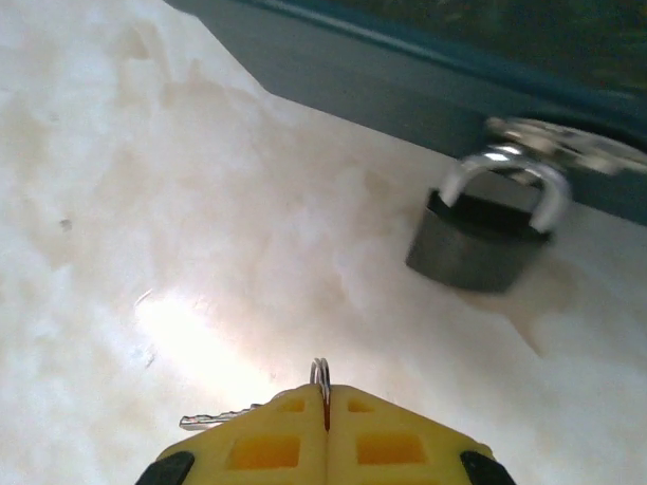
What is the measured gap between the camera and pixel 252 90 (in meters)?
0.139

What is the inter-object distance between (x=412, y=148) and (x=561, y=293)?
0.064 m

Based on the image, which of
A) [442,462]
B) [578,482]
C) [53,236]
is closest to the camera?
[442,462]

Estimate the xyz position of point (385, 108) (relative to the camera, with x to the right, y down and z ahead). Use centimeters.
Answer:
(1.5, -3.1, 9.8)

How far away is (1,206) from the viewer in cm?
15.5

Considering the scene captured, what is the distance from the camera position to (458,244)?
10.6 centimetres

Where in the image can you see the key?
(209, 421)

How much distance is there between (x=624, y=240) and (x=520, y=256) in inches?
1.78

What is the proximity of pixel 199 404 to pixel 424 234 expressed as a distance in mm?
100

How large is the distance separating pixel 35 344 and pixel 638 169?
0.191 meters

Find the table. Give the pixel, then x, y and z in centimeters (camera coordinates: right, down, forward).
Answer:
(142, 204), at (-6.4, -1.3, 14.6)

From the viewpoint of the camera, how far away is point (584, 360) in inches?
5.03

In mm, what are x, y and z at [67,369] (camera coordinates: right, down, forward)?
(-97, 48, 154)

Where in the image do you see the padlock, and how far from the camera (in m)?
(480, 241), 0.103 m

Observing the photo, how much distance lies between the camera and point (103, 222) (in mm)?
149

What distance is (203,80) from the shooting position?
14.1 centimetres

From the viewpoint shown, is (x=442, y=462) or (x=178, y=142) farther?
(x=178, y=142)

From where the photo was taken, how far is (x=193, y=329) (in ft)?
0.479

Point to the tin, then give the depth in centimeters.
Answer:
(406, 72), 6.5 centimeters

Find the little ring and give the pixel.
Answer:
(319, 371)

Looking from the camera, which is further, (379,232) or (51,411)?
(51,411)

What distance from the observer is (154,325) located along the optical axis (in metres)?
0.148
